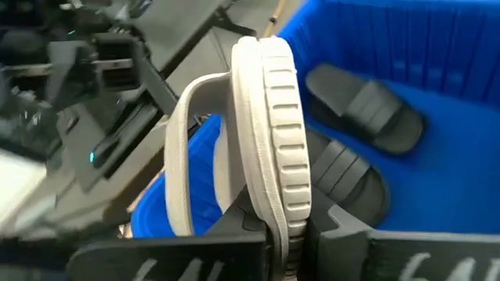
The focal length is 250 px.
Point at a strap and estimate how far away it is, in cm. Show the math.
Pixel: (373, 106)
Edges: (356, 95), (388, 121)
Span in pixels = sqrt((388 - 356)^2 + (121 - 95)^2) = 41 px
Actual span: about 6.6 cm
Distance from the camera = focal length * actual span / span in pixels = 250 * 6.6 / 41 = 40.2 cm
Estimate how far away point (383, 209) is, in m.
0.379
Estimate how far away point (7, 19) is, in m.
0.245
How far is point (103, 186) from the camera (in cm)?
84.6
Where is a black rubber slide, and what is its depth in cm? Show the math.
Pixel: (355, 105)
Edges: (306, 82), (421, 134)
Span in pixels = sqrt((421 - 306)^2 + (134 - 82)^2) = 126 px
Actual span: about 22.3 cm
Distance from the camera = focal length * actual span / span in pixels = 250 * 22.3 / 126 = 44.2 cm
